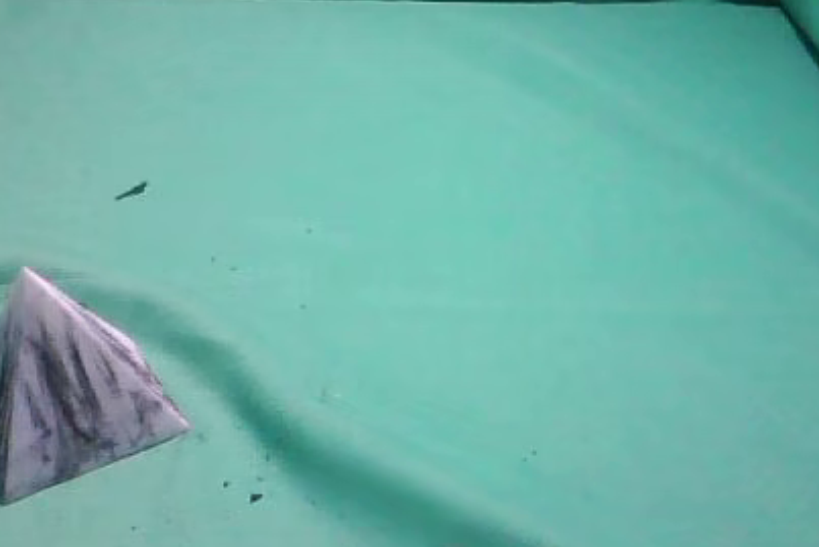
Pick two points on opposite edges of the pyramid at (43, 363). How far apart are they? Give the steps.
True size ≈ 6.2 cm
Edges: (8, 292), (96, 469)
Apparent size = √((96 − 8)² + (469 − 292)²) = 198 px
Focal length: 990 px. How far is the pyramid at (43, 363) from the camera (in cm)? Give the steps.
Distance from the camera = focal length × true size / apparent size = 990 × 6.2 / 198 = 31.0 cm
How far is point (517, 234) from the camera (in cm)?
43.7
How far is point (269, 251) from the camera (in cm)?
42.6
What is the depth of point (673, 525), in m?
0.306
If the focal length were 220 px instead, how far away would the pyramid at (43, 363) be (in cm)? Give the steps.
Distance from the camera = focal length × true size / apparent size = 220 × 6.2 / 198 = 6.9 cm
